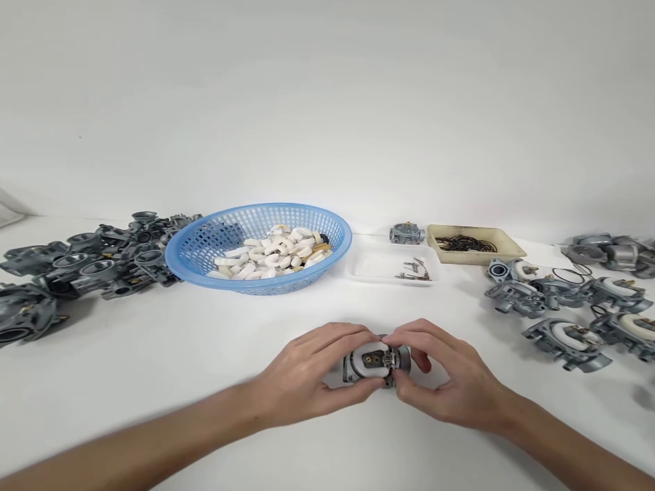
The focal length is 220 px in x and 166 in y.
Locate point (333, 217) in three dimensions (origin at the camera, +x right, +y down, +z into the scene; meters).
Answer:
(0.015, -0.071, 0.420)

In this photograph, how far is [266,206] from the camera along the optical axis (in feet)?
1.583

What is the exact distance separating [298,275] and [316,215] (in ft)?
0.702

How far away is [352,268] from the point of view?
422 mm

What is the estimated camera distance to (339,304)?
1.146ft

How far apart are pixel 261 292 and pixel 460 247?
42.9 cm

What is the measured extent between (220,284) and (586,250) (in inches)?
28.98

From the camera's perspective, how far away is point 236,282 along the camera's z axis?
0.292 metres

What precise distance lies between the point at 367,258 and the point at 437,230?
0.190m

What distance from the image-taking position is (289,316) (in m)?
0.339

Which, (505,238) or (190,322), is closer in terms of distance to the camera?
(190,322)

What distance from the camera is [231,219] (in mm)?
461

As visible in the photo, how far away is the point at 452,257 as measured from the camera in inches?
15.56

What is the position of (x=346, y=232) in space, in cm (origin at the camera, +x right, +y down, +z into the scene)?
(3.6, -3.0, 37.6)

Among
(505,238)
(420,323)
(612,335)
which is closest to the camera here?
(420,323)

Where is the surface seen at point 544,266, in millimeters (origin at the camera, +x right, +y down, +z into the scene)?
(483, 62, 422)

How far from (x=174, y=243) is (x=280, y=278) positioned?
0.607 feet

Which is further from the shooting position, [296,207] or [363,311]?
[296,207]

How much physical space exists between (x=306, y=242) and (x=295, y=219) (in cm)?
8.8

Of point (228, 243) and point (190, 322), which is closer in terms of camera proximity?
point (190, 322)

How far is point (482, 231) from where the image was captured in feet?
1.525

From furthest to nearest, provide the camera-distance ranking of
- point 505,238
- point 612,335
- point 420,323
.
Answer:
point 505,238 > point 612,335 > point 420,323

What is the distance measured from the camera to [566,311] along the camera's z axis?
32.6 centimetres
